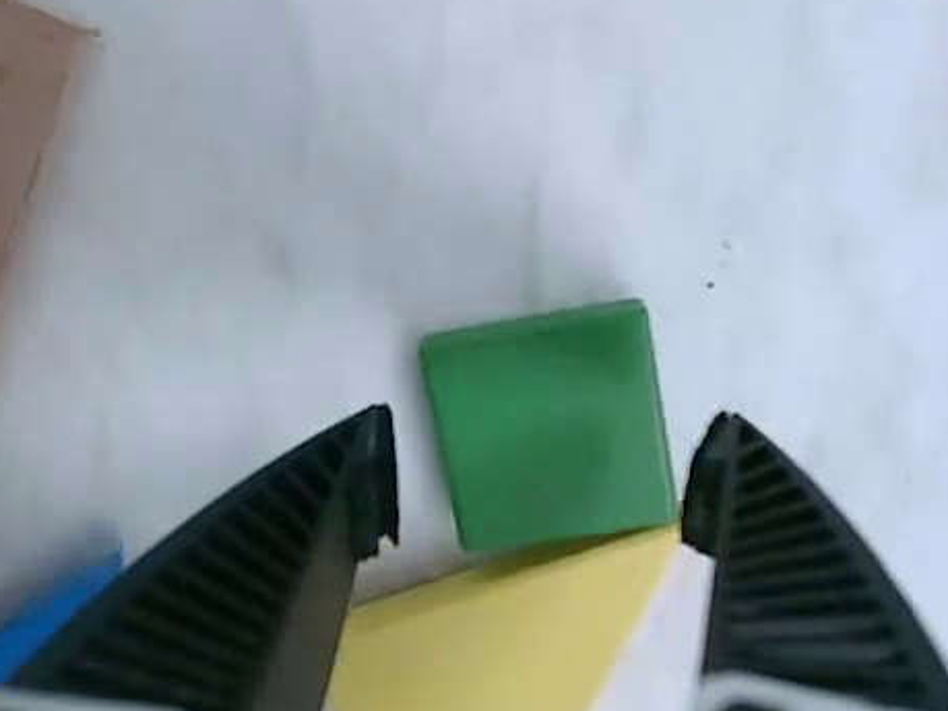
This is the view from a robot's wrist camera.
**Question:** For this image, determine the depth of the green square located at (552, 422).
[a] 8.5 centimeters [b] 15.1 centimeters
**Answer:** b

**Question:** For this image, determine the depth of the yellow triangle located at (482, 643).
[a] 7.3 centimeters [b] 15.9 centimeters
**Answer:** b

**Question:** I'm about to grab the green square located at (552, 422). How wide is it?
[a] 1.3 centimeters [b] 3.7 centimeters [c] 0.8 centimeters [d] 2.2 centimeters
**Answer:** b

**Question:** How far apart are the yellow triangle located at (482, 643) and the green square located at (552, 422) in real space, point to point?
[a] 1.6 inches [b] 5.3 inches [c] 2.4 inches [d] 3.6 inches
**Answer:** a

